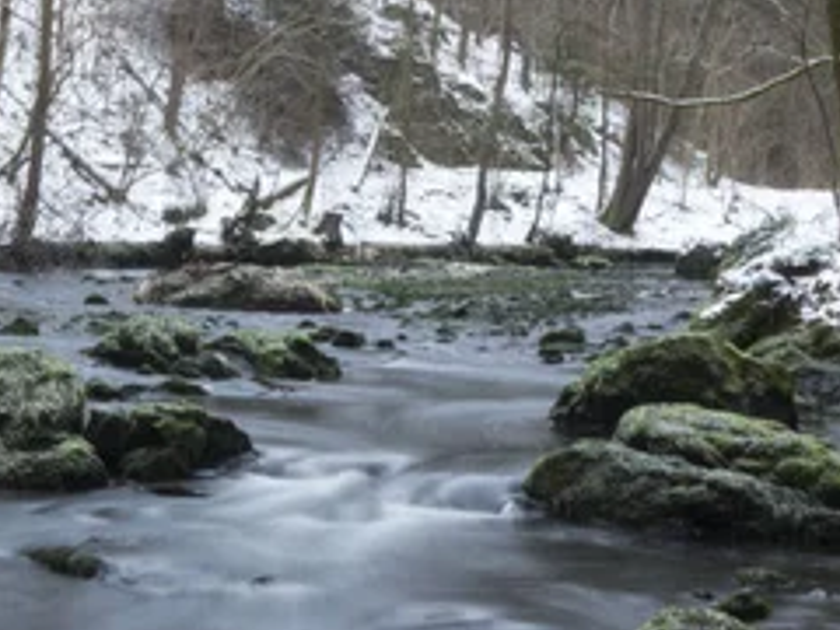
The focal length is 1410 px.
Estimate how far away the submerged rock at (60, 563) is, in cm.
567.2
